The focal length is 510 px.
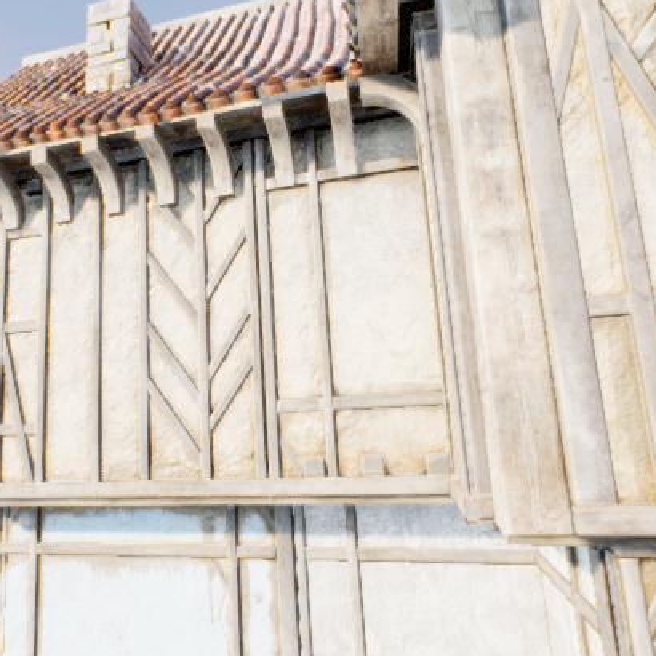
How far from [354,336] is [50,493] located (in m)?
2.80

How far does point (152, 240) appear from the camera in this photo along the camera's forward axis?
4.26 metres

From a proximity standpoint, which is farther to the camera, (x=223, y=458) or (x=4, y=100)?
(x=4, y=100)

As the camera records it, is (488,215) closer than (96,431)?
Yes

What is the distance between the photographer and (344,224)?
4063 millimetres

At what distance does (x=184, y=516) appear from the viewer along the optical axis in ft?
14.6

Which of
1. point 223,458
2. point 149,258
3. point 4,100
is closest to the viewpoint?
point 223,458

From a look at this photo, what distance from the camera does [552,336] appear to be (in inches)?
102

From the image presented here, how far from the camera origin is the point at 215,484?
12.6ft

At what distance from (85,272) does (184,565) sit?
273 cm

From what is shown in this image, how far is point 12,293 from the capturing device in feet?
14.3

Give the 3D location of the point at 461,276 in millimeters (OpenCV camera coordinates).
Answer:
(724, -291, 2974)

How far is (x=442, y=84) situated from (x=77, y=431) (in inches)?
147

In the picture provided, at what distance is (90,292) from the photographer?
4260 mm

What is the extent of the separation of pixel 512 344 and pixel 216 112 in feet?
9.21

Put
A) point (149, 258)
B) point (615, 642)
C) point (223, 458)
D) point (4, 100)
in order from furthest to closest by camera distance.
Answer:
point (4, 100) > point (149, 258) > point (223, 458) > point (615, 642)

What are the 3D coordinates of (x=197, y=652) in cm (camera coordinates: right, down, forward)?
(-113, 276, 427)

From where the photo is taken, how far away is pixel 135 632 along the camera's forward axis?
14.3ft

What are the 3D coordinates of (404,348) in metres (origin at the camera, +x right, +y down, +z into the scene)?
(0.53, 0.15, 3.86)

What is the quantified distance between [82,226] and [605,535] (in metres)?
4.34

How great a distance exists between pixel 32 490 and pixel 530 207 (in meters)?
4.18

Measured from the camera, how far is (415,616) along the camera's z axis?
4.13 m

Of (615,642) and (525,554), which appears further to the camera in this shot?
(525,554)
